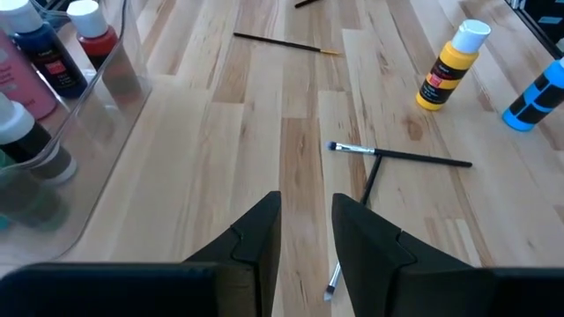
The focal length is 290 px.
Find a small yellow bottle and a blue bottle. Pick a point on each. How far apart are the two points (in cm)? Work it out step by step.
Small yellow bottle: pixel (459, 54), depth: about 28.7 cm
Blue bottle: pixel (36, 39), depth: about 26.7 cm
Gap across the image: about 41.2 cm
Depth gap = 28.7 - 26.7 = 2.0 cm
Distance = sqrt(gap across the image^2 + depth gap^2) = sqrt(41.2^2 + 2.0^2) = 41.2 cm
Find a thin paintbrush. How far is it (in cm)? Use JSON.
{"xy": [288, 44], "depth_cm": 40.5}
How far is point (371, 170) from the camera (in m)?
0.290
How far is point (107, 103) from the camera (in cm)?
26.8
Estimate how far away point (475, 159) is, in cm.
30.6
